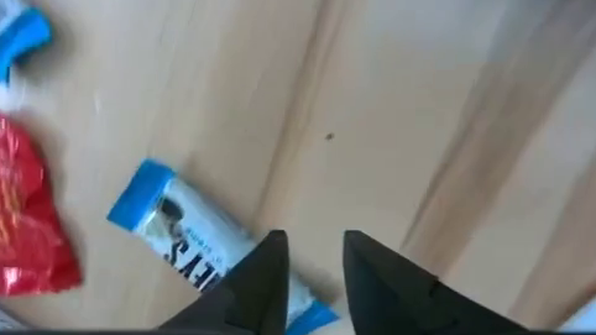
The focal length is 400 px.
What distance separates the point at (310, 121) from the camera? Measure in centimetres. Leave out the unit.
14.4

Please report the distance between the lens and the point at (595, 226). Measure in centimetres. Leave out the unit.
13.7

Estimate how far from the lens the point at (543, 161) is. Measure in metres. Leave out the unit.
0.135

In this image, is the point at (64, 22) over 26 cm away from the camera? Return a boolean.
false

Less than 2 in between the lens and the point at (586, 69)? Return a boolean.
false

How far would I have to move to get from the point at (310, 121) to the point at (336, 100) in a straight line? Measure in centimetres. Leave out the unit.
1.2

